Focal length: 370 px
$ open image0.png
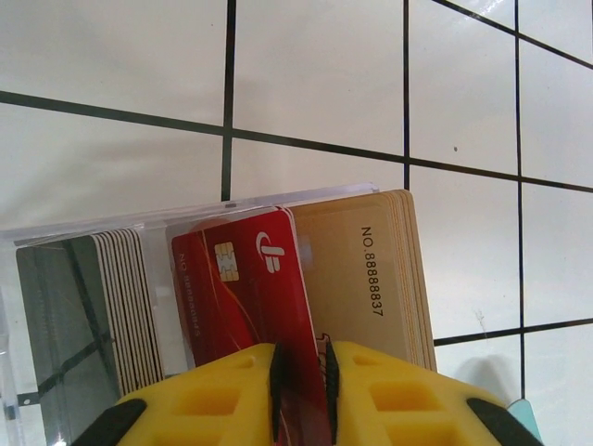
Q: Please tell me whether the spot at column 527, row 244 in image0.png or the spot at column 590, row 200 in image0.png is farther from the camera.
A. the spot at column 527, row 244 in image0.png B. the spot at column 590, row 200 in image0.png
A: B
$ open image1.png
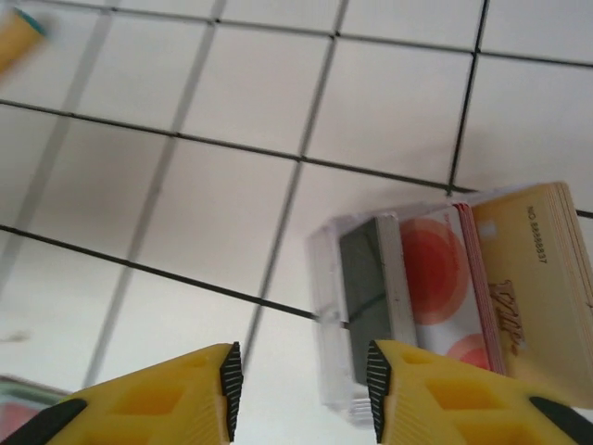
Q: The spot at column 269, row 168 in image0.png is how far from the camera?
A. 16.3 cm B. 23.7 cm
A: A
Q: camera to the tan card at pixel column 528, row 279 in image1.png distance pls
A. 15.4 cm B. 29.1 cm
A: A
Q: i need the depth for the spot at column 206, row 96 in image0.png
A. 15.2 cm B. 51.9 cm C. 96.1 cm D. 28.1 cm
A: A
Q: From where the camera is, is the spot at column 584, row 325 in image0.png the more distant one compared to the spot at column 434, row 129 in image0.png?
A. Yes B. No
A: A
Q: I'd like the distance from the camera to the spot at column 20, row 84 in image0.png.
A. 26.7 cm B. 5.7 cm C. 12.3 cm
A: C
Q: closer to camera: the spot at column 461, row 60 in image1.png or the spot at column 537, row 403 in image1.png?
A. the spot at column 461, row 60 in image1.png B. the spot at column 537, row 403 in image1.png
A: B
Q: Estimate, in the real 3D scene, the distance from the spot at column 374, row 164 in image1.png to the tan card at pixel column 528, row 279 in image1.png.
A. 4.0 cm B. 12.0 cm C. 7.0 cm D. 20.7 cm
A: B
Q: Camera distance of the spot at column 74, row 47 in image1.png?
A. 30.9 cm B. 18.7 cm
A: A
